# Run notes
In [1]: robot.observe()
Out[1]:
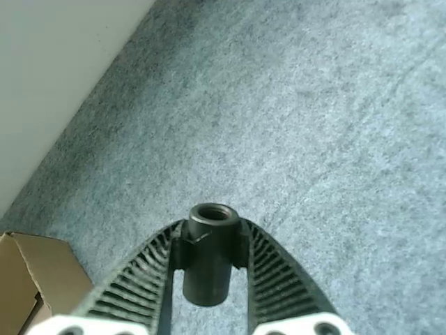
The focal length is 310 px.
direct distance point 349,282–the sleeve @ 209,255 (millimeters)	90
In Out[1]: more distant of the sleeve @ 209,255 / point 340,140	point 340,140
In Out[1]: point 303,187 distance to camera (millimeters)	196
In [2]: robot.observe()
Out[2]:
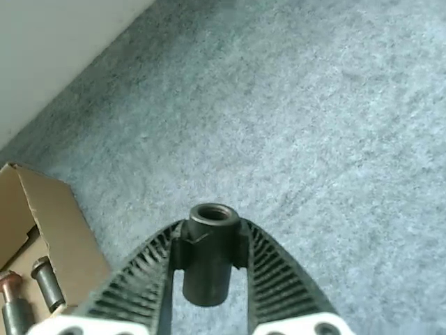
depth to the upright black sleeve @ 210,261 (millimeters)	115
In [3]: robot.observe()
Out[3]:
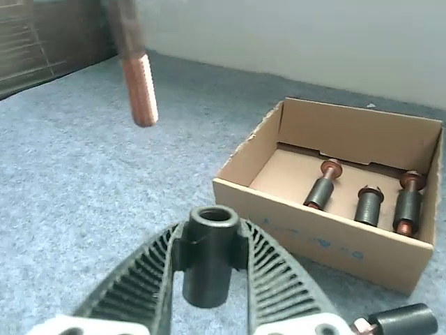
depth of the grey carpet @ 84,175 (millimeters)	356
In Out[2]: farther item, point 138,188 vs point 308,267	point 138,188
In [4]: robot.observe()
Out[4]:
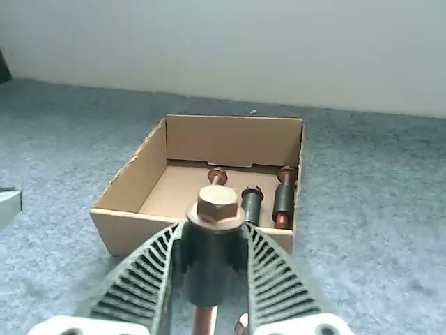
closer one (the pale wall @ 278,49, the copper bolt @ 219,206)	copper bolt
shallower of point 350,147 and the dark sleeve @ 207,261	dark sleeve @ 207,261
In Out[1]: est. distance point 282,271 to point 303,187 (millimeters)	106
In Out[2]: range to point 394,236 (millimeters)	161
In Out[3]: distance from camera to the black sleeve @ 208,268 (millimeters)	116
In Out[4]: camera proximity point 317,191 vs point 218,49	point 317,191
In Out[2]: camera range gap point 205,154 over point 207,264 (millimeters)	123
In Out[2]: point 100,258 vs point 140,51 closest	point 100,258
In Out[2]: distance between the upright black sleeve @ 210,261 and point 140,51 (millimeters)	283
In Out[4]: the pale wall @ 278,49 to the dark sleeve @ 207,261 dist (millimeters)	377
